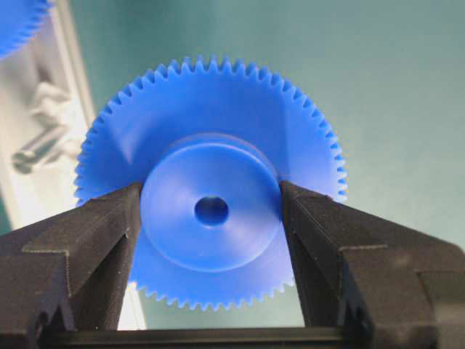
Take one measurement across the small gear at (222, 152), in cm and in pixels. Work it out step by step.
Real size ≈ 9.6 cm
Edge pixels: (141, 288), (271, 73)
Size in the image = √((271 − 141)² + (288 − 73)²) = 251 px
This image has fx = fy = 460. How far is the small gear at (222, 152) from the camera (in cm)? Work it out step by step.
Depth = focal length × real size ÷ size in the image = 460 × 9.6 ÷ 251 = 17.6 cm
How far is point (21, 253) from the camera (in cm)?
9.7
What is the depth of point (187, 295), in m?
0.183
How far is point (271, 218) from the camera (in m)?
0.160
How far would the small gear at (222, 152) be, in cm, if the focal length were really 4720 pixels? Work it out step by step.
Depth = focal length × real size ÷ size in the image = 4720 × 9.6 ÷ 251 = 180.5 cm
